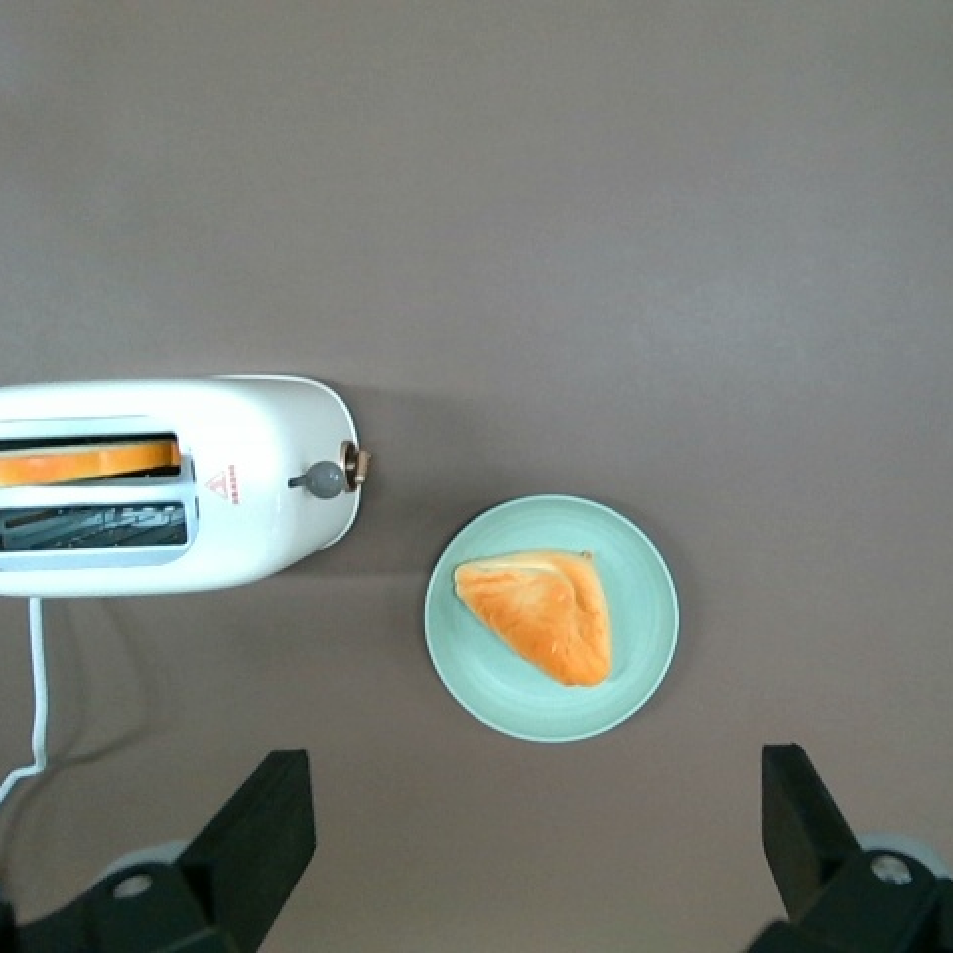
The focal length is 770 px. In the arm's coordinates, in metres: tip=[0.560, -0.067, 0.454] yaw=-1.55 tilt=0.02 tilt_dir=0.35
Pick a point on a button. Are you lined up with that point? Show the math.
Button: at (320, 477)
Where the gripper would land: (586, 480)
Gap right in the picture ≈ -0.163 m
Gap up in the picture ≈ 0.020 m
Picture right, in the arm's axes = (cos(yaw), sin(yaw)) = (cos(-1.55), sin(-1.55)) = (0.021, -1.000)
Picture up, in the arm's axes = (-sin(yaw), cos(yaw)) = (1.000, 0.021)
Move = gap right × picture right + gap up × picture up = -0.163 × (0.021, -1.000) + 0.020 × (1.000, 0.021) = (0.017, 0.163) m
Target = tip + move = (0.560, -0.067) + (0.017, 0.163) = (0.577, 0.096) m
Distance to move = √(0.017² + 0.163²) = 0.164 m
Lined up (within 0.02 m)? 0.164 ≥ 0.02, so no
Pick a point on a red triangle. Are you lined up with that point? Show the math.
Red triangle: at (223, 481)
Where the gripper would land: (586, 480)
Gap right in the picture ≈ -0.209 m
Gap up in the picture ≈ 0.022 m
Picture right, in the arm's axes = (cos(yaw), sin(yaw)) = (cos(-1.55), sin(-1.55)) = (0.021, -1.000)
Picture up, in the arm's axes = (-sin(yaw), cos(yaw)) = (1.000, 0.021)
Move = gap right × picture right + gap up × picture up = -0.209 × (0.021, -1.000) + 0.022 × (1.000, 0.021) = (0.018, 0.209) m
Target = tip + move = (0.560, -0.067) + (0.018, 0.209) = (0.578, 0.142) m
Distance to move = √(0.018² + 0.209²) = 0.210 m
Lined up (within 0.02 m)? 0.210 ≥ 0.02, so no
